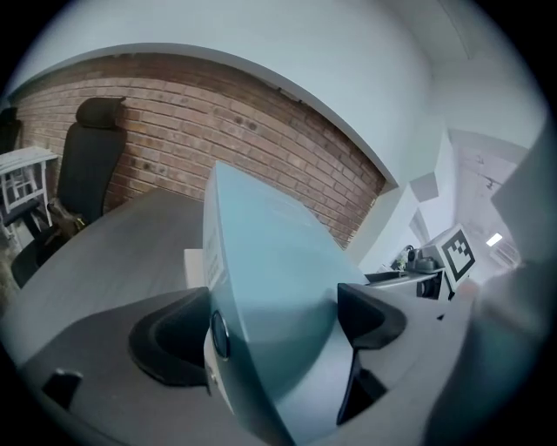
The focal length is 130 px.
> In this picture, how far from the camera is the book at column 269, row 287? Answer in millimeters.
About 73 millimeters
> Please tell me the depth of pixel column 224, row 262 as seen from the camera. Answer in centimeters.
About 7.0 centimeters
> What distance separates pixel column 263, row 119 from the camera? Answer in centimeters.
About 52.8 centimeters
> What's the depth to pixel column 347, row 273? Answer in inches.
About 5.2 inches
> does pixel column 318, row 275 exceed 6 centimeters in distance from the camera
Yes
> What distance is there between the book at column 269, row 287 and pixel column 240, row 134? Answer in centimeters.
About 67.1 centimeters
